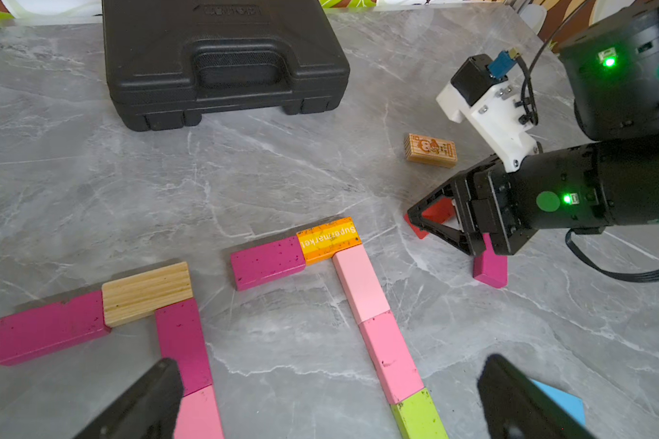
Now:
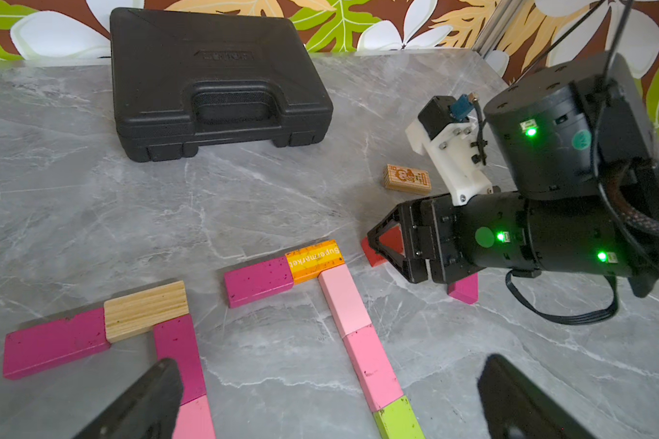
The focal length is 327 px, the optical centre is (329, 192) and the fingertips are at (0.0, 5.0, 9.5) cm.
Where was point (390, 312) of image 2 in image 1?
[410, 296]
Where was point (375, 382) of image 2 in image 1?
[393, 372]
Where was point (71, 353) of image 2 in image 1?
[69, 339]
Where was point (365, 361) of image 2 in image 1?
[382, 351]
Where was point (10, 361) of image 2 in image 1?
[5, 347]
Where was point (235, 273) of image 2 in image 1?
[242, 253]
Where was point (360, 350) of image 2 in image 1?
[377, 338]
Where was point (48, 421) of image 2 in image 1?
[48, 408]
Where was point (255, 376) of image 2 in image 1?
[264, 364]
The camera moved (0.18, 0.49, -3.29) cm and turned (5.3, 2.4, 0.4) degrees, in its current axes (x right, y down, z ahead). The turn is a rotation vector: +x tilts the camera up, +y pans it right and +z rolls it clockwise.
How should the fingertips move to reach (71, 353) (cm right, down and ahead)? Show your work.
Match in image 1: (69, 339)
Lens distortion: small
Corrected for the turn = (69, 339) rotated by (-5.3, -2.4, -0.4) degrees = (33, 385)
Shift in x = 33 − 71 = -38 px
Pixels from centre = 33 − 329 = -296 px
Depth = (focal length × move right − pixels from centre × move ahead) ÷ shift = (327 × 0.18 − (-296) × (-3.29)) ÷ (-38) = (58.86 − 973.84) ÷ (-38) = -914.98 ÷ (-38) = 24.1 cm
Right of the camera ≈ -19.1 cm
Down from the camera ≈ 11.2 cm
From the fingertips = (right, down, depth) − fingertips = (-19.1, 11.2, 24.1) − (0.0, 5.0, 9.5) = (-19.1, 6.2, 14.6) cm
Would closing now pinch that exact spot? no
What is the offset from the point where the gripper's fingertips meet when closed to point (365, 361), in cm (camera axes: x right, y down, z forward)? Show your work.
Match in image 1: (382, 351)
Lens distortion: small
Corrected for the turn = (382, 351) rotated by (-5.3, -2.4, -0.4) degrees = (372, 389)
Shift in y = 389 − 361 = 28 px
Pixels from centre = 389 − 192 = 197 px
Depth = (focal length × move down − pixels from centre × move ahead) ÷ shift = (327 × 0.49 − 197 × (-3.29)) ÷ 28 = (160.23 − (-648.13)) ÷ 28 = 808.36 ÷ 28 = 28.9 cm
Right of the camera ≈ 3.2 cm
Down from the camera ≈ 14.1 cm
From the fingertips = (right, down, depth) − fingertips = (3.2, 14.1, 28.9) − (0.0, 5.0, 9.5) = (3.2, 9.1, 19.4) cm
Would closing now pinch that exact spot? no
